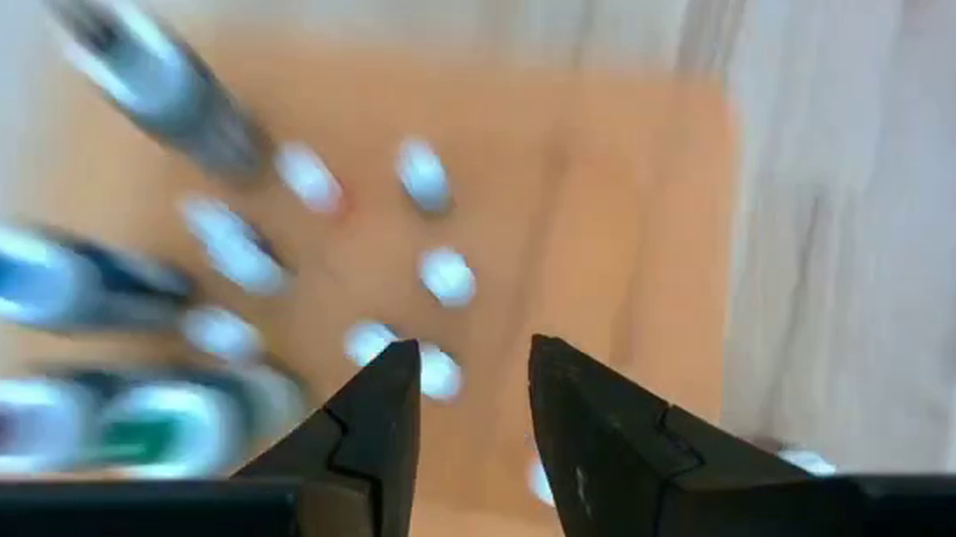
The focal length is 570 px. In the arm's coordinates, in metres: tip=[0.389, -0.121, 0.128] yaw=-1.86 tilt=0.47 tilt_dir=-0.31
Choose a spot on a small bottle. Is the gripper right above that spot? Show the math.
Small bottle: pixel (30, 275)
Spot straight below the gripper: (439, 335)
Gap right in the image ≈ -0.133 m
Gap up in the image ≈ 0.021 m
Image right, in the arm's axes = (cos(yaw), sin(yaw)) = (cos(-1.86), sin(-1.86)) = (-0.285, -0.958)
Image up, in the arm's axes = (-sin(yaw), cos(yaw)) = (0.958, -0.285)
Move = gap right × image right + gap up × image up = -0.133 × (-0.285, -0.958) + 0.021 × (0.958, -0.285) = (0.058, 0.121) m
New position = tip + move = (0.389, -0.121) + (0.058, 0.121) = (0.447, 0.000) m
Distance to move = √(0.058² + 0.121²) = 0.134 m
Lined up (within 0.02 m)? 0.134 ≥ 0.02, so no
